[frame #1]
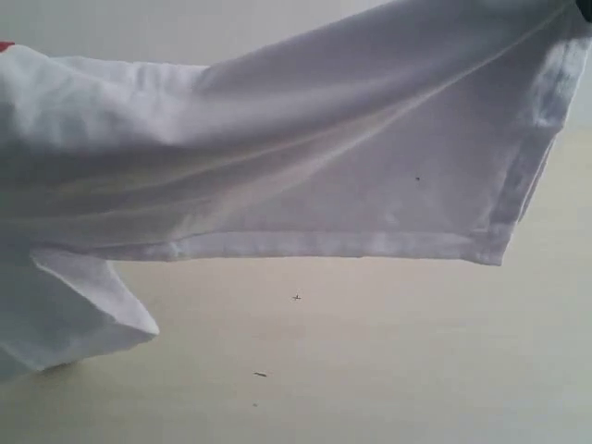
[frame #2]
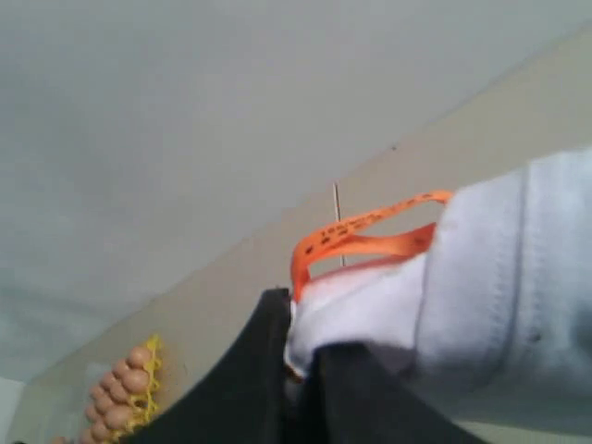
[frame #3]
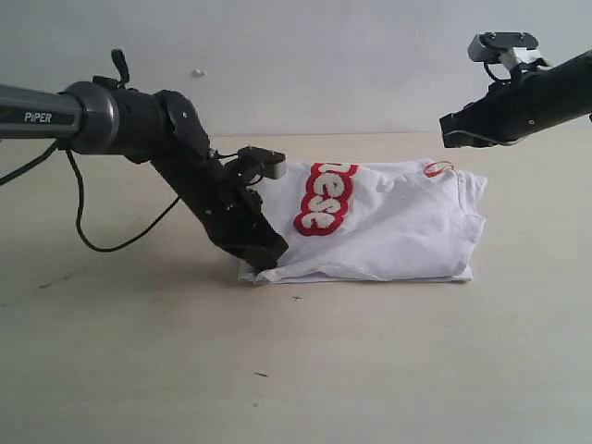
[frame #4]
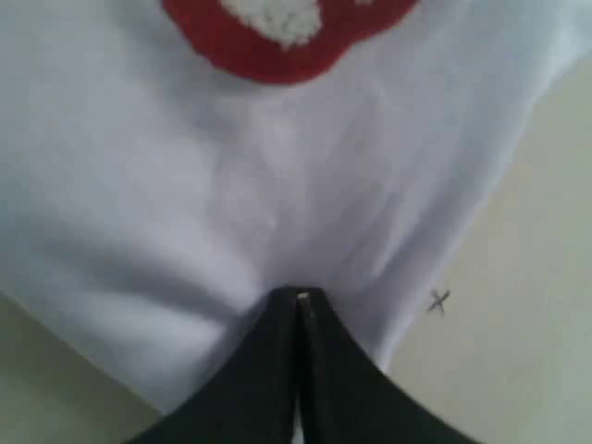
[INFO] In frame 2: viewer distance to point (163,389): 85.1 cm.
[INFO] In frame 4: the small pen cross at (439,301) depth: 14.5 cm.
